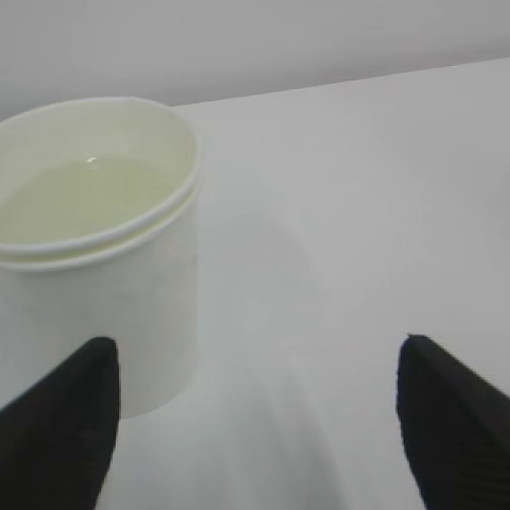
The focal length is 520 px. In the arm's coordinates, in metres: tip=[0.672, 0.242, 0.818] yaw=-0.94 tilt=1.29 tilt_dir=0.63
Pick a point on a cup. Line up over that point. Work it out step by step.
Cup: at (119, 282)
Where the gripper would land: (253, 498)
Error right in the image ~ -0.035 m
Error up in the image ~ 0.020 m
Image right, in the arm's axes = (cos(yaw), sin(yaw)) = (cos(-0.94), sin(-0.94)) = (0.590, -0.808)
Image up, in the arm's axes = (-sin(yaw), cos(yaw)) = (0.808, 0.590)
Move = error right * image right + error up * image up = -0.035 * (0.590, -0.808) + 0.020 * (0.808, 0.590) = (-0.004, 0.040) m
Goal = tip + move = (0.672, 0.242) + (-0.004, 0.040) = (0.668, 0.282) m
Distance to move = sqrt((-0.004)**2 + 0.040**2) = 0.040 m
Already lined up (within 0.02 m)? 0.040 >= 0.02, so no
